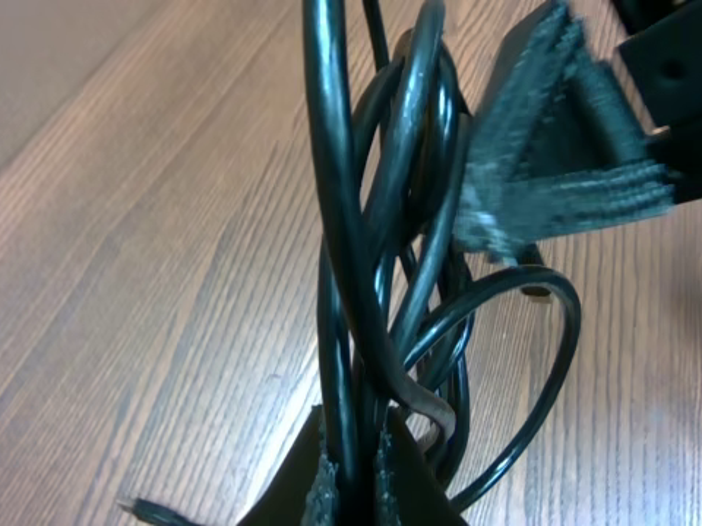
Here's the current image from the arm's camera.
The image puts point (x=285, y=91) at a depth of 52.2 centimeters.
Point (x=151, y=415) appears at a camera distance of 36.1 centimeters.
Point (x=56, y=392) appears at a camera distance of 37.5 centimeters.
Point (x=293, y=431) appears at a camera distance of 34.8 centimeters.
From where the picture was taken, point (x=170, y=97) is about 52.9 centimeters away.
Along the camera's viewing axis, point (x=94, y=170) is 48.3 centimeters out.
The camera sees point (x=625, y=425) at a depth of 33.5 centimeters.
